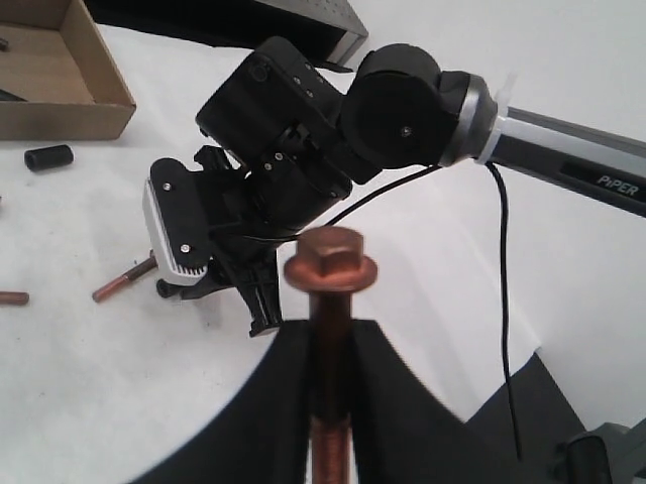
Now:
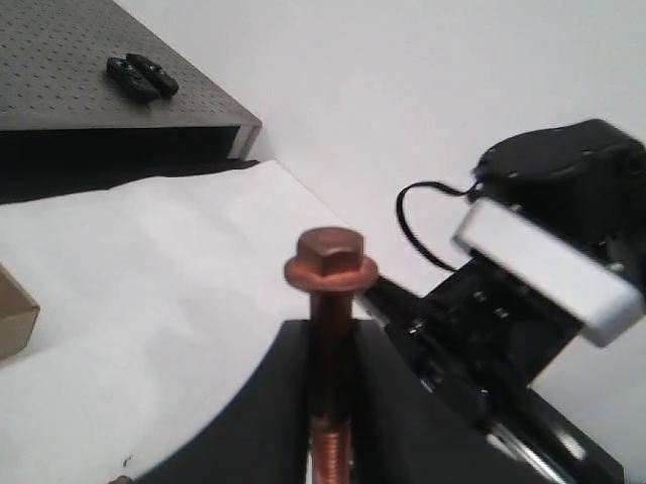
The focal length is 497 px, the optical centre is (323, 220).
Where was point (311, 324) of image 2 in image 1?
on the gripper
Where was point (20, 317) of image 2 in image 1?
[120, 108]
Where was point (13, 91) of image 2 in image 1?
out of view
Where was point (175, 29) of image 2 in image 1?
out of view
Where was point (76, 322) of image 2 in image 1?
[159, 136]
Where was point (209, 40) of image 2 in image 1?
out of view
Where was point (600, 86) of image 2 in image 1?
out of view
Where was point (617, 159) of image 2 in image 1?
moved
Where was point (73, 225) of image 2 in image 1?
[177, 65]
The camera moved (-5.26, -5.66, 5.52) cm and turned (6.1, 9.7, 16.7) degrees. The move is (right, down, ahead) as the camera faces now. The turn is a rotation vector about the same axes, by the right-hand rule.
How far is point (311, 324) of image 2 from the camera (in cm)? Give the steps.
Match in image 1: it moves with the camera, so can't triangulate
Depth ≈ 10.6 cm
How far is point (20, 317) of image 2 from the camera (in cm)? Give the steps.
Match in image 1: (120, 108)
Lens distortion: small
Without the rotation = (120, 108) rotated by (-6.1, -9.7, -16.7) degrees = (-1, 235)
Parallax in y = 235 − 317 = -82 px
Pixels from centre = 235 − 220 = 15 px
Depth = (focal length × move down − pixels from centre × move ahead) / parallax = (497 × (-5.66) − 15 × 5.52) / (-82) = (-2813.02 − 82.8) / (-82) = -2895.82 / (-82) = 35.3 cm
